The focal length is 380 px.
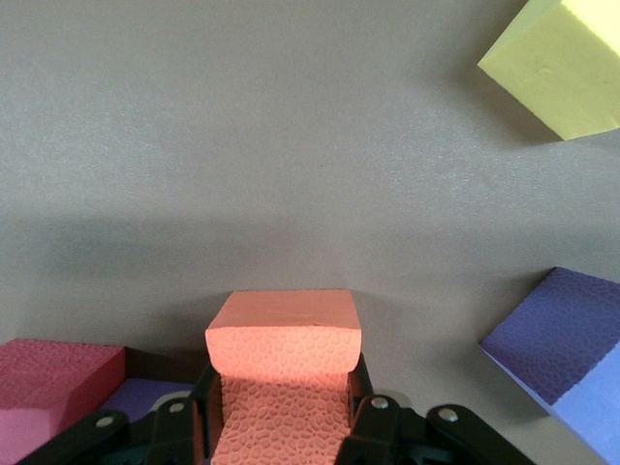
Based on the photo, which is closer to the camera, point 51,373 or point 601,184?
point 51,373

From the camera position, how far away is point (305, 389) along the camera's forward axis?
137 mm

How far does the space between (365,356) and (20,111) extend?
218 millimetres

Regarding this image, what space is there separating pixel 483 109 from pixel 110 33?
0.628 ft

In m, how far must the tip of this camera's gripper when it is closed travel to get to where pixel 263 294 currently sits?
0.041

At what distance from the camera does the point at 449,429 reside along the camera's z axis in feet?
0.328

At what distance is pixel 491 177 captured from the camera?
0.193m

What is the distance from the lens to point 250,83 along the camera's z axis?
0.188m

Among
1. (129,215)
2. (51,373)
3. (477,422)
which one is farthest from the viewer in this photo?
(129,215)

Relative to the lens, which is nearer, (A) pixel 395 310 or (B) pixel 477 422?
(B) pixel 477 422

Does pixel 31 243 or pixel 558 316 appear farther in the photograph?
pixel 31 243

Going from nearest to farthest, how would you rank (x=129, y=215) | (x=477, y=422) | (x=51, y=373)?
(x=477, y=422)
(x=51, y=373)
(x=129, y=215)

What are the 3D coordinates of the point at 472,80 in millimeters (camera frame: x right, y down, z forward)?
(81, -78, 188)

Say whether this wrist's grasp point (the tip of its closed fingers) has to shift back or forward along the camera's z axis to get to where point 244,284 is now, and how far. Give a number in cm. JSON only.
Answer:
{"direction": "forward", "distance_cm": 3.3}

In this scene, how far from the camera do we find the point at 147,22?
0.606 feet

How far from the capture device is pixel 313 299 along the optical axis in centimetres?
17.6

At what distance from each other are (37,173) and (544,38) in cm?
24.0

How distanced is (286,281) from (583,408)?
136 mm

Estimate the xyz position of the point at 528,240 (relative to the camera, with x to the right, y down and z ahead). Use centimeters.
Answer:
(11.4, 0.3, 19.6)

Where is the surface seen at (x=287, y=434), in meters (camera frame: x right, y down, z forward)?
(-0.009, 0.073, 0.136)

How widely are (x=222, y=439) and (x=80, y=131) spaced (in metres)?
0.162

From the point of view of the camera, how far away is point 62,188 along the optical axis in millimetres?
192

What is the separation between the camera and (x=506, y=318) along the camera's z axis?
0.199 m

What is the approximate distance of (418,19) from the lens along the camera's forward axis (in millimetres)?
185

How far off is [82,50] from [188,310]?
14.2cm

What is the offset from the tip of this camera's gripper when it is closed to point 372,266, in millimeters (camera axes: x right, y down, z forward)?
(42, -43, 33)

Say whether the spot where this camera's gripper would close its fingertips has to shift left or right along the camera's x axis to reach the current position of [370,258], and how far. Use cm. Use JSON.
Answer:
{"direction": "right", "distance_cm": 4.1}
